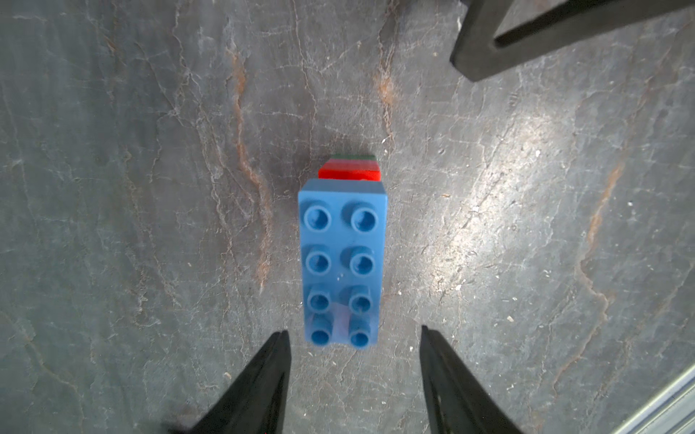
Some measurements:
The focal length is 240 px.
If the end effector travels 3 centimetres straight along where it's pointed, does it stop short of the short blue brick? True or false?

False

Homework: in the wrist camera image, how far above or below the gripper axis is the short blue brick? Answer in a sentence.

Shift 5 centimetres up to line up.

